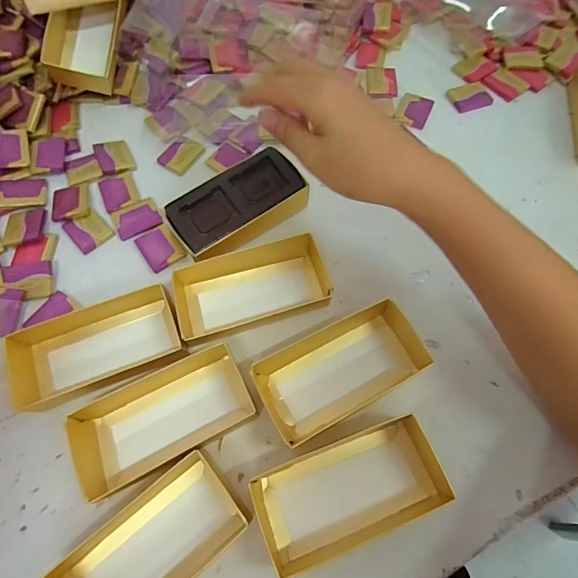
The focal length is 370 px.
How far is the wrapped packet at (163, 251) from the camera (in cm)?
33.0
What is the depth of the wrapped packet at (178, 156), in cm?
37.2
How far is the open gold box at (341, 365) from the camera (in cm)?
27.5
